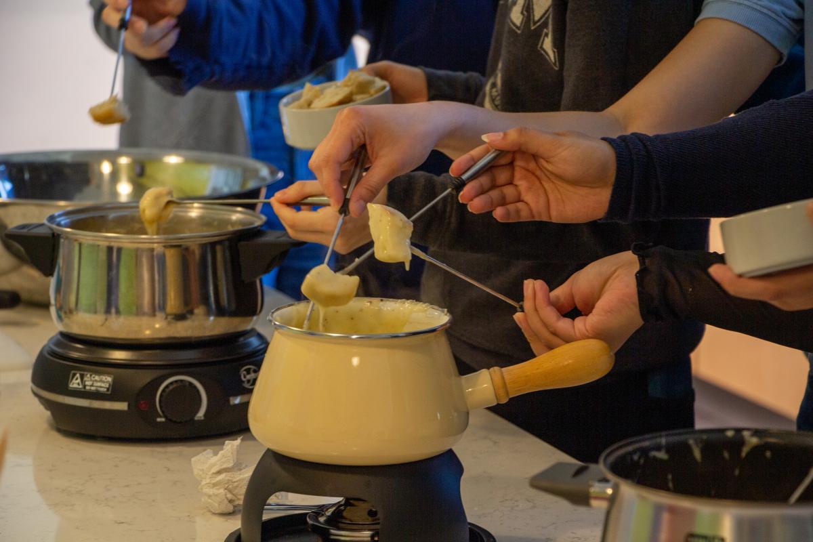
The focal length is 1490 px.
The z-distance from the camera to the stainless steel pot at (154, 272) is 146.6cm.
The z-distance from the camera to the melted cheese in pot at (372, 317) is 129.2cm.
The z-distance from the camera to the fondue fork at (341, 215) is 134.2cm.
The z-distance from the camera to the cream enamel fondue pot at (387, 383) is 116.2cm.
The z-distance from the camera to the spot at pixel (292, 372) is 117.3cm.
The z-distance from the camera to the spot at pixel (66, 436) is 151.6cm.
